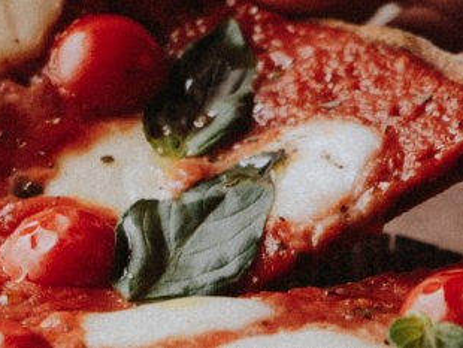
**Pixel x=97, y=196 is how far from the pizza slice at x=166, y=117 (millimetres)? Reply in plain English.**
Estimated: 27 millimetres.

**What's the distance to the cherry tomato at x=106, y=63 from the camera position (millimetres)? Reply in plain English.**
I'd estimate 394 millimetres.

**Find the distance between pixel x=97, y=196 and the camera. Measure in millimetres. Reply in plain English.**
378 millimetres or so.

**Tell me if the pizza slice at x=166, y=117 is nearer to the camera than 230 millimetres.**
nope

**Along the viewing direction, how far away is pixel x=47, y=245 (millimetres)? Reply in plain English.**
Depth: 359 millimetres.

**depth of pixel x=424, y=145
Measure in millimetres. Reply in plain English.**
Roughly 365 millimetres.

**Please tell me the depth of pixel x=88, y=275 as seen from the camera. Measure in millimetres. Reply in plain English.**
357 millimetres or so.

